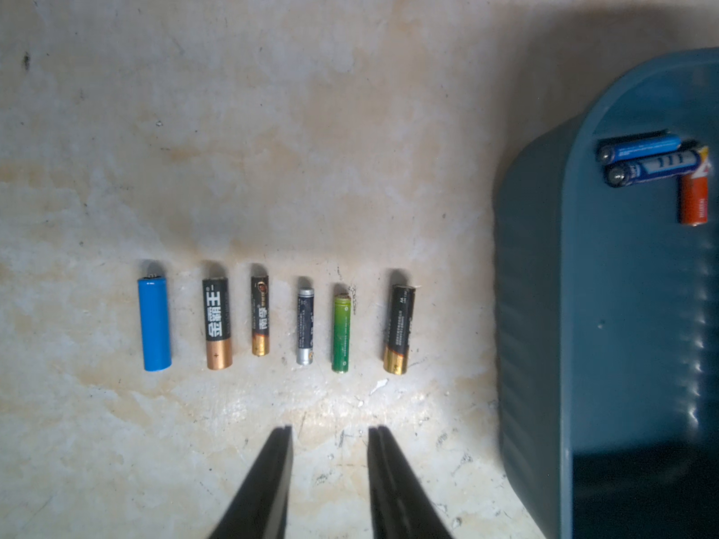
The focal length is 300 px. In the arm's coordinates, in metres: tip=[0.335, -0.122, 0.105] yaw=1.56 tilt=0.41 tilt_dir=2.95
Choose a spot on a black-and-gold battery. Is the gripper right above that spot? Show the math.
Black-and-gold battery: pixel (260, 281)
Going straight down, the gripper lands at: (326, 347)
Gap right in the picture ≈ -0.038 m
Gap up in the picture ≈ 0.040 m
Picture right, in the arm's axes = (cos(yaw), sin(yaw)) = (cos(1.56), sin(1.56)) = (0.011, 1.000)
Picture up, in the arm's axes = (-sin(yaw), cos(yaw)) = (-1.000, 0.011)
Move = gap right × picture right + gap up × picture up = -0.038 × (0.011, 1.000) + 0.040 × (-1.000, 0.011) = (-0.040, -0.038) m
Target = tip + move = (0.335, -0.122) + (-0.040, -0.038) = (0.295, -0.160) m
Length of the move = √((-0.040)² + (-0.038)²) = 0.055 m
Lined up (within 0.02 m)? 0.055 ≥ 0.02, so no
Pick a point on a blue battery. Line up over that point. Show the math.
Blue battery: pixel (152, 285)
Going straight down, the gripper lands at: (326, 347)
Gap right in the picture ≈ -0.094 m
Gap up in the picture ≈ 0.038 m
Picture right, in the arm's axes = (cos(yaw), sin(yaw)) = (cos(1.56), sin(1.56)) = (0.011, 1.000)
Picture up, in the arm's axes = (-sin(yaw), cos(yaw)) = (-1.000, 0.011)
Move = gap right × picture right + gap up × picture up = -0.094 × (0.011, 1.000) + 0.038 × (-1.000, 0.011) = (-0.039, -0.094) m
Target = tip + move = (0.335, -0.122) + (-0.039, -0.094) = (0.296, -0.216) m
Length of the move = √((-0.039)² + (-0.094)²) = 0.102 m
Lined up before the move (within 0.02 m)? 0.102 ≥ 0.02, so no
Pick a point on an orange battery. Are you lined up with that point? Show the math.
Orange battery: pixel (694, 182)
Going straight down, the gripper lands at: (326, 347)
Gap right in the picture ≈ 0.218 m
Gap up in the picture ≈ 0.093 m
Picture right, in the arm's axes = (cos(yaw), sin(yaw)) = (cos(1.56), sin(1.56)) = (0.011, 1.000)
Picture up, in the arm's axes = (-sin(yaw), cos(yaw)) = (-1.000, 0.011)
Move = gap right × picture right + gap up × picture up = 0.218 × (0.011, 1.000) + 0.093 × (-1.000, 0.011) = (-0.091, 0.219) m
Target = tip + move = (0.335, -0.122) + (-0.091, 0.219) = (0.244, 0.097) m
Length of the move = √((-0.091)² + 0.219²) = 0.237 m
Lined up (within 0.02 m)? 0.237 ≥ 0.02, so no
